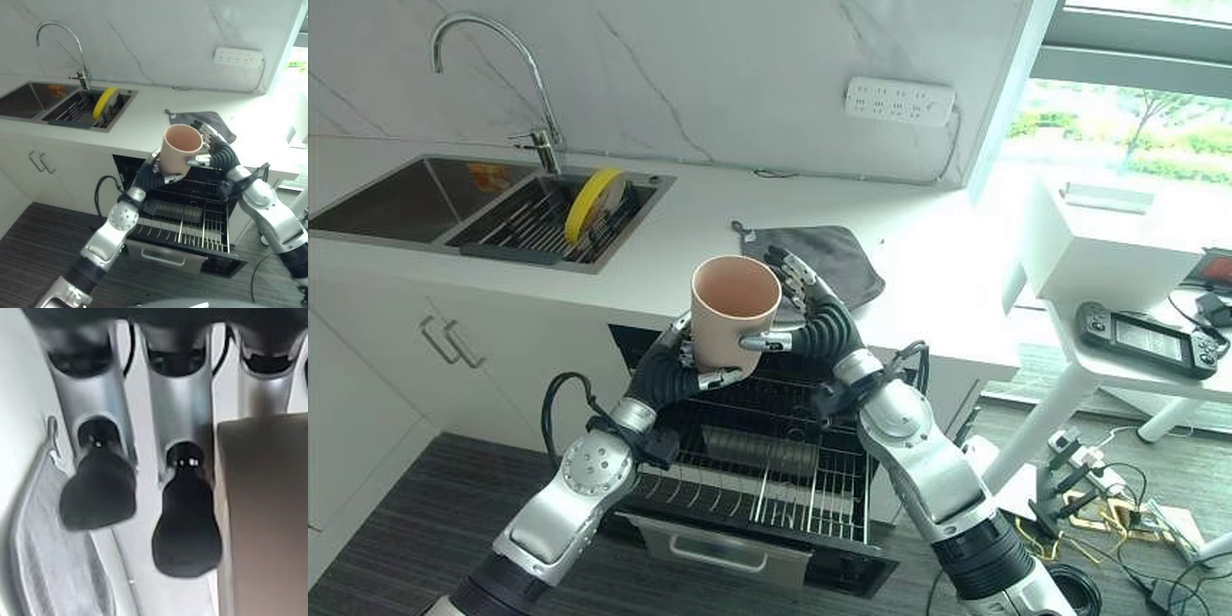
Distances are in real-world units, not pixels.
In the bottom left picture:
1. How distant is pixel (223,536) from pixel (189,381)?
approx. 4.2 centimetres
2. Need to know the nearer one: pixel (88,322) or pixel (216,499).
pixel (88,322)
3. Camera distance of pixel (164,515)?
approx. 12.2 centimetres
4. How far off is pixel (223,536) from whoever took this picture?
approx. 10.9 centimetres
5. How far apart are pixel (297,313) and pixel (88,322) in real space, point to point?
approx. 3.9 centimetres
6. Does pixel (297,313) lie beyond 14 centimetres of the camera? (Y/N)
N
7. Tell me the distance from the viewpoint to pixel (219,515).
approx. 11.4 centimetres
8. Between pixel (219,515) and pixel (164,515), what's the distance?
approx. 1.5 centimetres
